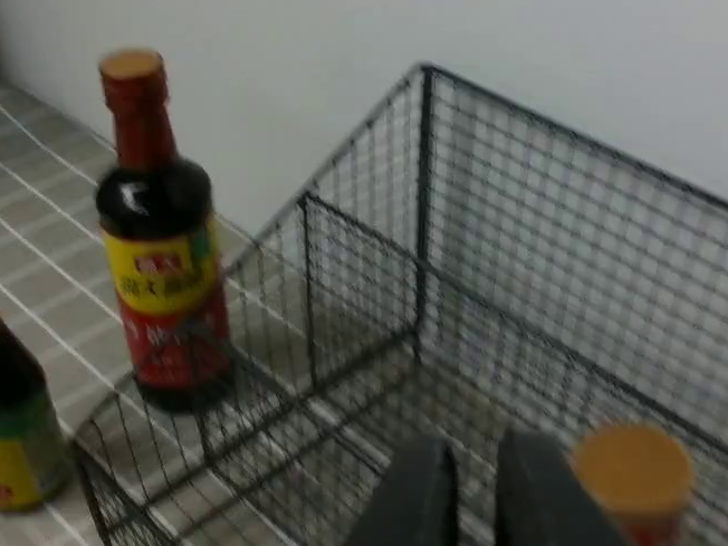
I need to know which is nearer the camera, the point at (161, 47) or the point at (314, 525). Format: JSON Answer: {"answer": "point at (314, 525)"}
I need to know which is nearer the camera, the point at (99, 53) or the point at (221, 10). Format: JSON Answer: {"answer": "point at (221, 10)"}
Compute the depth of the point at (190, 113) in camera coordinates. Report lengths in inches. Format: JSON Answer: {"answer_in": 29.8}
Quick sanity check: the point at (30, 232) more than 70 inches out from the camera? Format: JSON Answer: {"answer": false}
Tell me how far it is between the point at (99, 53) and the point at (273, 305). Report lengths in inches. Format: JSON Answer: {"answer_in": 10.5}
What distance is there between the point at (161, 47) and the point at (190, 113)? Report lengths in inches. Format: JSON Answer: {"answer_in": 2.0}
